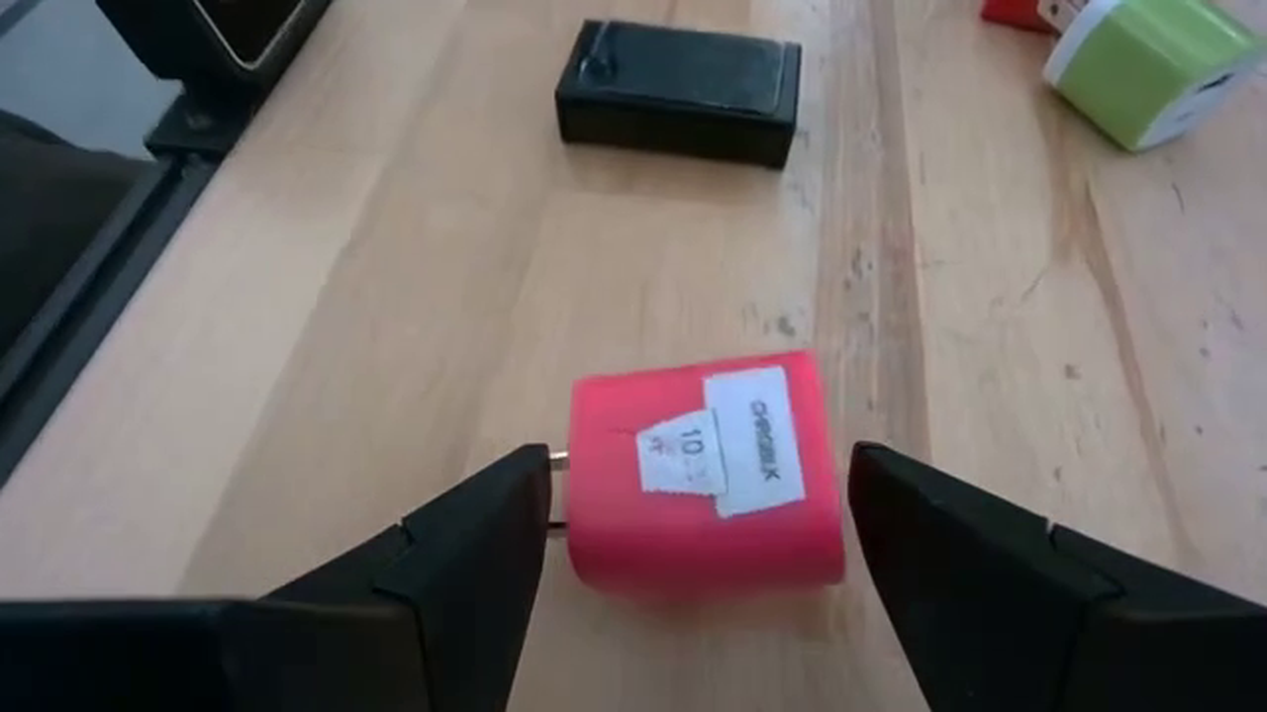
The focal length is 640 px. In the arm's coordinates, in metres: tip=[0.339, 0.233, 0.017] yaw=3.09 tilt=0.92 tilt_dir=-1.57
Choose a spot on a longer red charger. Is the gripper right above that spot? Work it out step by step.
Longer red charger: at (705, 513)
Going straight down, the gripper lands at: (700, 465)
Offset right in the picture ≈ 0.000 m
Offset up in the picture ≈ -0.013 m
Picture right, in the arm's axes = (cos(yaw), sin(yaw)) = (cos(3.09), sin(3.09)) = (-0.999, 0.052)
Picture up, in the arm's axes = (-sin(yaw), cos(yaw)) = (-0.052, -0.999)
Move = offset right · picture right + offset up · picture up = 0.000 · (-0.999, 0.052) + (-0.013) · (-0.052, -0.999) = (0.001, 0.013) m
New position = tip + move = (0.339, 0.233) + (0.001, 0.013) = (0.340, 0.246) m
Distance to move = √(0.001² + 0.013²) = 0.013 m
Lined up (within 0.02 m)? 0.013 < 0.02, so yes
